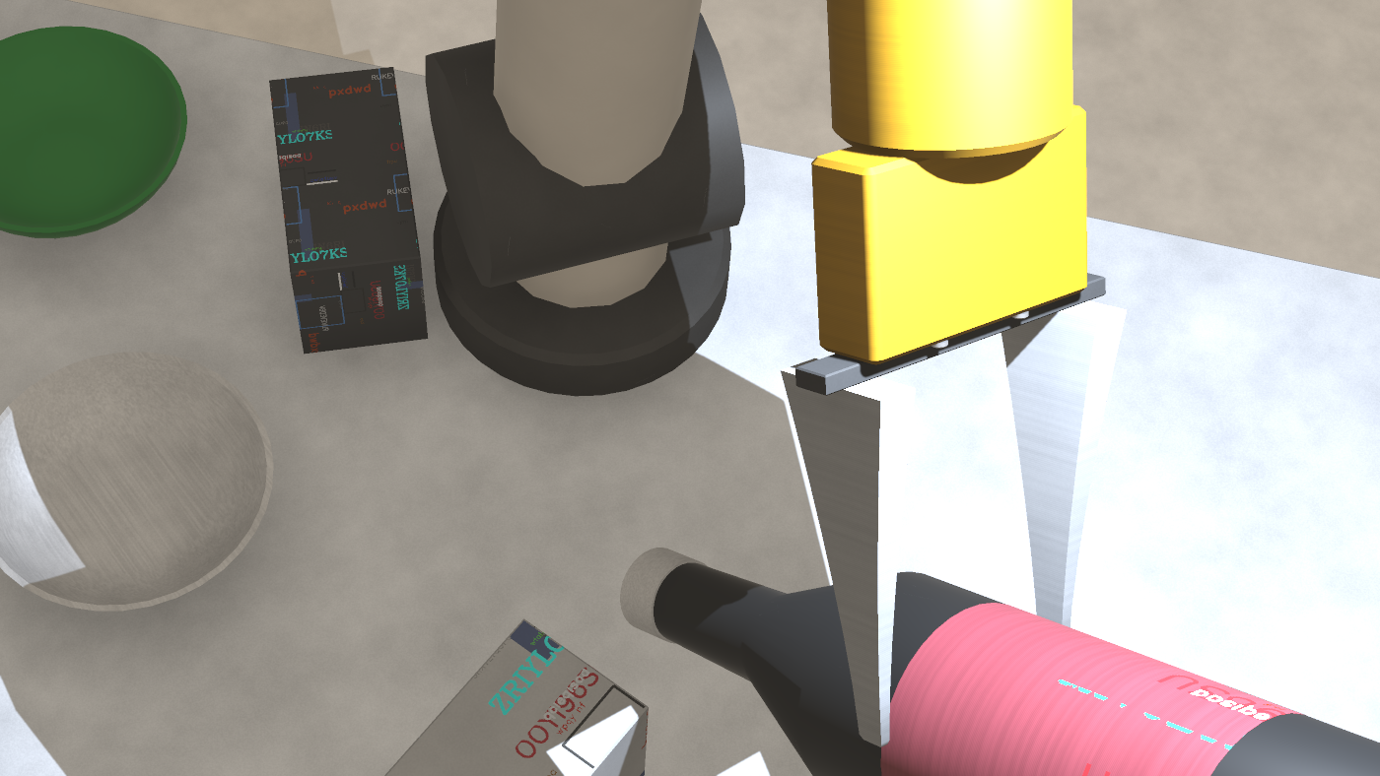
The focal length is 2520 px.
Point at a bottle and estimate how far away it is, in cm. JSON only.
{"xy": [977, 686], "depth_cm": 73.1}
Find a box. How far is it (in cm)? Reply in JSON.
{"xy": [348, 210], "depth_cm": 116.9}
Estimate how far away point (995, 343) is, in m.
1.228
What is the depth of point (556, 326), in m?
1.182
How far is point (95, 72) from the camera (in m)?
1.275
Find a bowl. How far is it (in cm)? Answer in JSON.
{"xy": [83, 130], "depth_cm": 126.9}
